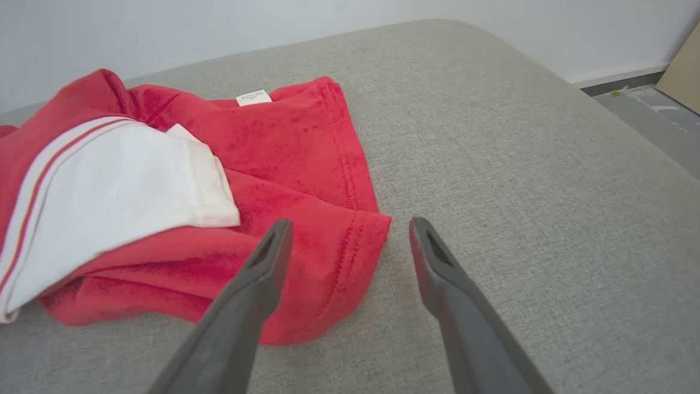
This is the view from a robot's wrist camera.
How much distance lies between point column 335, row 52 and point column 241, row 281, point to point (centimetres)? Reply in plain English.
The distance of point column 335, row 52 from point column 241, row 281 is about 32.4 centimetres.
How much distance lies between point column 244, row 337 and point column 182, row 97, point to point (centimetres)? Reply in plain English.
The distance of point column 244, row 337 from point column 182, row 97 is about 22.2 centimetres.
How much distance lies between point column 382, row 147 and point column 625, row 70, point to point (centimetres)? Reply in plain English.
The distance of point column 382, row 147 from point column 625, row 70 is about 94.0 centimetres.
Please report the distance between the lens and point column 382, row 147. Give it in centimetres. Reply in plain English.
Measured from the camera, point column 382, row 147 is 22.4 centimetres away.
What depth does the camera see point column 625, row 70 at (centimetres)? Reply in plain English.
From where the picture was taken, point column 625, row 70 is about 75.6 centimetres away.
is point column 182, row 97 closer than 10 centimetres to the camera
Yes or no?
No
